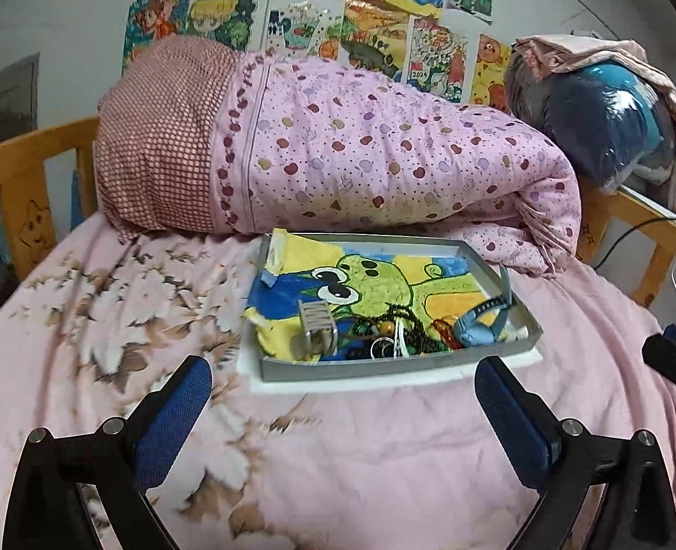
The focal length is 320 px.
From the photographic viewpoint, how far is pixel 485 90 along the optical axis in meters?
1.089

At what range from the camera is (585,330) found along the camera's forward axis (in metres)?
0.375

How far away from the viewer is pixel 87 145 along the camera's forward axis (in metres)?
0.452

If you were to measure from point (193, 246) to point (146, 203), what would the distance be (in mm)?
108

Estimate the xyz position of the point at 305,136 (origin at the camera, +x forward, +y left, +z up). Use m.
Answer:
(0.434, 0.049, 0.205)

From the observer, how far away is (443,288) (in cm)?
45.7

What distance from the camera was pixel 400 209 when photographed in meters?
0.472

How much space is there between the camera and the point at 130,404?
223 mm

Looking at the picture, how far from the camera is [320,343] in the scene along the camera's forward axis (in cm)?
30.3

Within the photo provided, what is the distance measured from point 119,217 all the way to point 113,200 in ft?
0.138

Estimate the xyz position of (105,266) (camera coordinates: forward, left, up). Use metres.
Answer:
(0.371, 0.342, 0.011)

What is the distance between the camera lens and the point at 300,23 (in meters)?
0.842

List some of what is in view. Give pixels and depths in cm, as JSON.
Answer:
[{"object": "jewelry", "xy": [389, 333], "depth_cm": 34.0}, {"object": "tray", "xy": [364, 368], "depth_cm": 29.2}]

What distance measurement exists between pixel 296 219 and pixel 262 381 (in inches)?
10.81

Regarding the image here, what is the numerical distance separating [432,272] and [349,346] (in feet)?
0.721

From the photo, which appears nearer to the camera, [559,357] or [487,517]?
[487,517]

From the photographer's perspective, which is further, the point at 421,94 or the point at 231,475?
the point at 421,94

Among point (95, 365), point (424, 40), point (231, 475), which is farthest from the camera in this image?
point (424, 40)
